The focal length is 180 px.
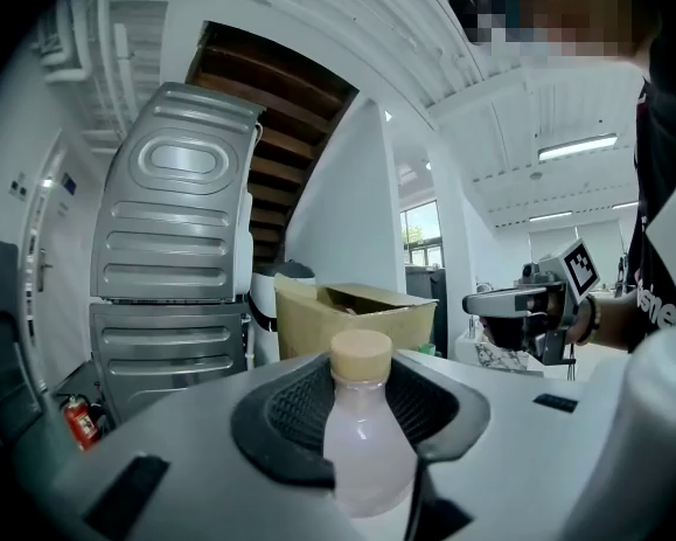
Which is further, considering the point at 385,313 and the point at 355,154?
the point at 355,154

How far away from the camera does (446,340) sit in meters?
1.522

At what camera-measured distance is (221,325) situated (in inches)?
19.87

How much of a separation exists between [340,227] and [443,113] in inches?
60.09

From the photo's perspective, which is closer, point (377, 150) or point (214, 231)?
point (214, 231)

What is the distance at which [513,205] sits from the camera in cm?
297.7

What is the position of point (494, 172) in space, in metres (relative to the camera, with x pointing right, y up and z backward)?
(2.545, 1.636, -2.033)

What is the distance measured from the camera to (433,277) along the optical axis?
5.461 ft

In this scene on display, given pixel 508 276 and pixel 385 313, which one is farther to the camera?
pixel 508 276

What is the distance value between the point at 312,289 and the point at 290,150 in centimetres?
125.8

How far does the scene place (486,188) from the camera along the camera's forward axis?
2.393 metres

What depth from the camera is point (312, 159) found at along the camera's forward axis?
1511mm

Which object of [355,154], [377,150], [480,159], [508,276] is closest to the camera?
[377,150]

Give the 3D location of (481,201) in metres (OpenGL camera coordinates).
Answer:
(3.074, 1.503, -2.956)

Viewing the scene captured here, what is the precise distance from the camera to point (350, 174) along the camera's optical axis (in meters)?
1.340

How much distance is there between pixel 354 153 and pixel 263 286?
128.3 centimetres

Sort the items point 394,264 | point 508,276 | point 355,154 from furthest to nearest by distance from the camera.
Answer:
point 508,276 > point 355,154 > point 394,264

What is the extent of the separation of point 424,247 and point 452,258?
4.225 m

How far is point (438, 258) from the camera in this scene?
493.9 centimetres

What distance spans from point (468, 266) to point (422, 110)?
1.500 metres

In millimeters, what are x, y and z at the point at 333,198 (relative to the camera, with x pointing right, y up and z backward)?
(-48, 657, -1530)

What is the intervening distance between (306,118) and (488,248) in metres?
6.632

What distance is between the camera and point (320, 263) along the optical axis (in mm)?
1656
